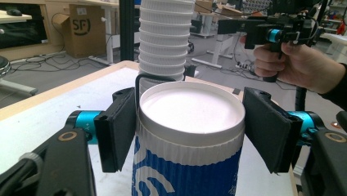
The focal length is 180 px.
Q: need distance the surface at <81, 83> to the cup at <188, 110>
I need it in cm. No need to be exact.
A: 50 centimeters.
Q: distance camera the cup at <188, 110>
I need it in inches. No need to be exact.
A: 3 inches.
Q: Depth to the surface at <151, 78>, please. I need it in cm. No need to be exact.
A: 27 centimeters.
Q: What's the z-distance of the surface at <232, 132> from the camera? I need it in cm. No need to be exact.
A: 7 centimeters.
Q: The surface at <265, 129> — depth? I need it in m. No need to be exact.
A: 0.07 meters.
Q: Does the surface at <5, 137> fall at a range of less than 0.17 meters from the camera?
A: No.
